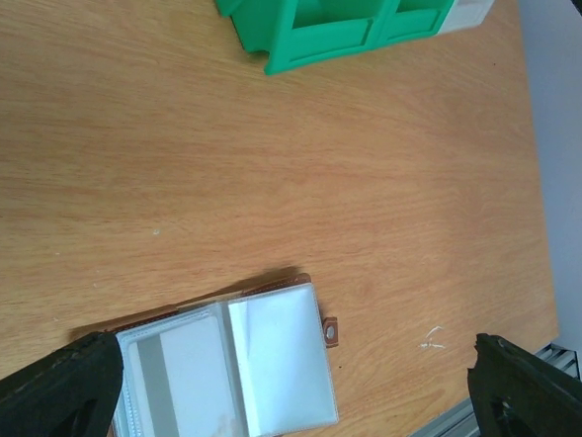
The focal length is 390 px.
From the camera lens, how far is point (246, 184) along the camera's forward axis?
10.69 inches

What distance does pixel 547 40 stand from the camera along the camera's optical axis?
653 mm

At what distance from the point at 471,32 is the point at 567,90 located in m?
0.239

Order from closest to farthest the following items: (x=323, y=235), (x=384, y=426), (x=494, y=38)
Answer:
(x=323, y=235), (x=384, y=426), (x=494, y=38)

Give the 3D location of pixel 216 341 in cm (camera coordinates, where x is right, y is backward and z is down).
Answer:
(-4.5, -23.4, 7.5)

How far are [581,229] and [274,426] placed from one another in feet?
2.039

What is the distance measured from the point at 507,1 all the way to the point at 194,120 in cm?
63.9

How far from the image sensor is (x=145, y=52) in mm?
235

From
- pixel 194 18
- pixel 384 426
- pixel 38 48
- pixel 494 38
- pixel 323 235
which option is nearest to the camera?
pixel 38 48

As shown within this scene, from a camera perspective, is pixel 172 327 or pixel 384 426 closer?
pixel 172 327

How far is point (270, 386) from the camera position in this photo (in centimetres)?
24.9

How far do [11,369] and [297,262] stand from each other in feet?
0.594

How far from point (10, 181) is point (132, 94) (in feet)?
0.267

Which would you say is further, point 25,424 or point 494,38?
point 494,38

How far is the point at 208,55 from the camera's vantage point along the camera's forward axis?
26.3 cm

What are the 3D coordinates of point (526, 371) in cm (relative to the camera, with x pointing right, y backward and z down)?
(4.4, -7.2, 2.9)

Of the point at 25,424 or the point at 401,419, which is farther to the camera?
the point at 401,419

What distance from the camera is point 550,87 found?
0.650m

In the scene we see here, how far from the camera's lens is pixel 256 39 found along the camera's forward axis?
0.268 m

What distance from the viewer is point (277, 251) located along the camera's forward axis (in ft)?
0.925

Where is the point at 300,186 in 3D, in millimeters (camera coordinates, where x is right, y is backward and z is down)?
(8, -303, -25)

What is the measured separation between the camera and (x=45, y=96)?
19.9 centimetres

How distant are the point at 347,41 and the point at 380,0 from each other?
3.8 cm
